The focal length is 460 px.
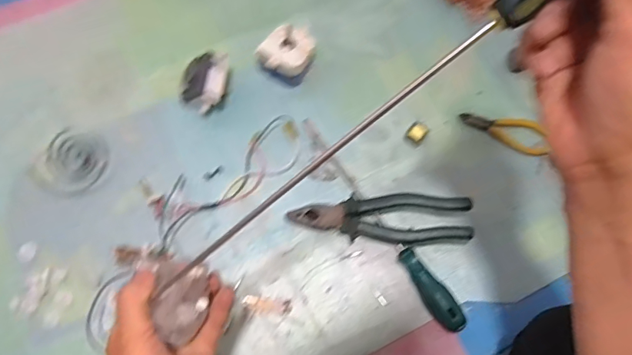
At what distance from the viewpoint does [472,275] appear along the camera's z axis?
19.45 inches

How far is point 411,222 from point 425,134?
0.106 metres

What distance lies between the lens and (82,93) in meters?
0.572

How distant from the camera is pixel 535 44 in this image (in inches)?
9.44

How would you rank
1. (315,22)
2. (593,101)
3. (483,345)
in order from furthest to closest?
(315,22) → (483,345) → (593,101)

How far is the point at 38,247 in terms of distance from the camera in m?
0.508

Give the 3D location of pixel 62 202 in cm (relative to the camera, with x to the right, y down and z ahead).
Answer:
(-28.8, 2.8, 52.1)

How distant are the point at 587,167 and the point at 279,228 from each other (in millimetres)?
342

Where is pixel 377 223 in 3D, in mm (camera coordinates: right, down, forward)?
(70, 52, 521)

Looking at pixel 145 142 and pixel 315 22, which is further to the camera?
pixel 315 22

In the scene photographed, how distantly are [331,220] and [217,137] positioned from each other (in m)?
0.171

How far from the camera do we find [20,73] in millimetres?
579

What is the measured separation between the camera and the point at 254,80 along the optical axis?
572 millimetres

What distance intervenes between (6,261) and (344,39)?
0.473 m

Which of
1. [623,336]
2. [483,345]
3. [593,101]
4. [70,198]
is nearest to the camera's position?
[593,101]

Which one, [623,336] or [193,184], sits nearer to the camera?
[623,336]

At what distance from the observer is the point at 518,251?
1.665ft

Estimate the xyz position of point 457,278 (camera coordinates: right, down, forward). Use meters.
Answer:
(0.152, 0.108, 0.490)

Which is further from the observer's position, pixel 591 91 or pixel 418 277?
pixel 418 277

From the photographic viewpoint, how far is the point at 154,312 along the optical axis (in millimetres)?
338

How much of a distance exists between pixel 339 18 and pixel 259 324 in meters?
0.400

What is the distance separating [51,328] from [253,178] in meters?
0.264

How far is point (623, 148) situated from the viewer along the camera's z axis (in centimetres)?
22.1
